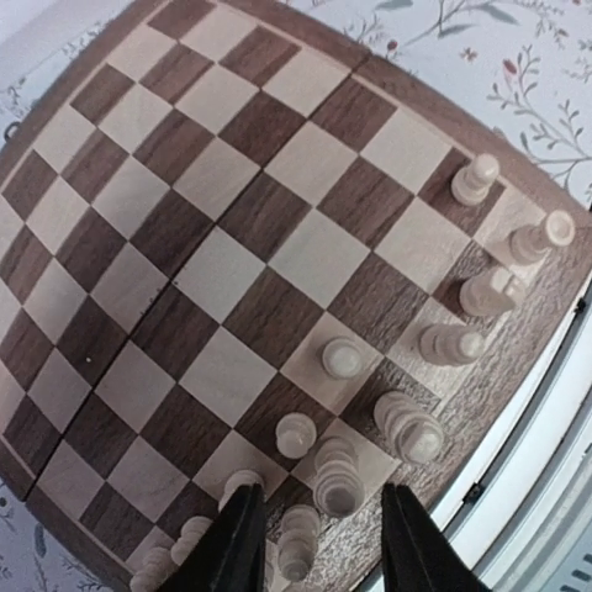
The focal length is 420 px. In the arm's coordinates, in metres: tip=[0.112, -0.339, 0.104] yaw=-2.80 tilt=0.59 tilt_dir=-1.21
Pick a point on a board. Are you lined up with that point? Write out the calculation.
Board: at (222, 200)
Going straight down, the gripper lands at: (325, 446)
Gap right in the image ~ -0.044 m
Gap up in the image ~ 0.101 m
Image right, in the arm's axes = (cos(yaw), sin(yaw)) = (cos(-2.80), sin(-2.80)) = (-0.942, -0.335)
Image up, in the arm's axes = (-sin(yaw), cos(yaw)) = (0.335, -0.942)
Move = gap right * image right + gap up * image up = -0.044 * (-0.942, -0.335) + 0.101 * (0.335, -0.942) = (0.075, -0.080) m
New position = tip + move = (0.112, -0.339) + (0.075, -0.080) = (0.187, -0.419) m
Distance to move = sqrt(0.075**2 + (-0.080)**2) = 0.110 m
Lined up (within 0.02 m)? 0.110 >= 0.02, so no
